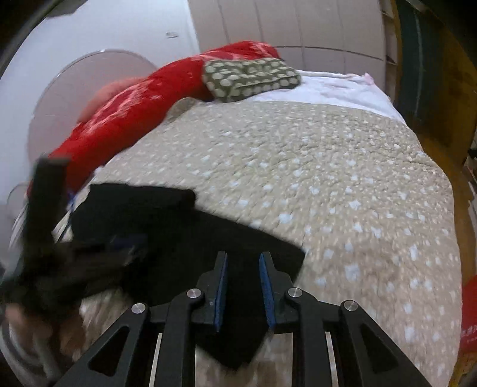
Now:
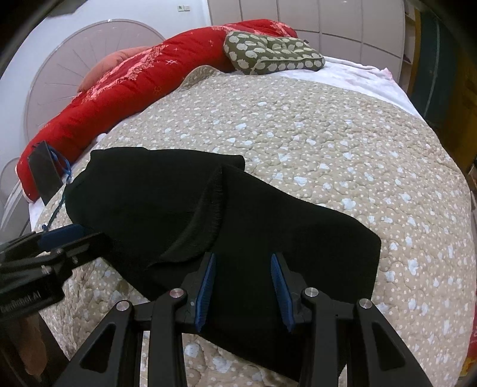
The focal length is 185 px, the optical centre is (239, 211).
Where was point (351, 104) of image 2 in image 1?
[316, 119]
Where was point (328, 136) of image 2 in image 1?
[282, 156]
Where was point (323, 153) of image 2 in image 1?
[271, 175]
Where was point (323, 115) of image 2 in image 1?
[281, 136]
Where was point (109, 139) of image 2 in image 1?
[105, 173]
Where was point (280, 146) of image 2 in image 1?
[233, 173]
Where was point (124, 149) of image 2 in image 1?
[114, 184]
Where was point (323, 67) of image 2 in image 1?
[300, 83]
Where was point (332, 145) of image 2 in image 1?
[284, 165]
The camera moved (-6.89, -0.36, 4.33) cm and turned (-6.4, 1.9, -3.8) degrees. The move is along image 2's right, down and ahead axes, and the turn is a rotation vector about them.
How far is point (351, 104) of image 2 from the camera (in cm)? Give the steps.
Same point in image 1: (316, 119)
Lens distortion: too large to triangulate
Estimated depth ≈ 30.6 cm
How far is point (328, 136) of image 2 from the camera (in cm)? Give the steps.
Same point in image 1: (282, 156)
Lens distortion: too large to triangulate
Estimated depth ≈ 24.2 cm
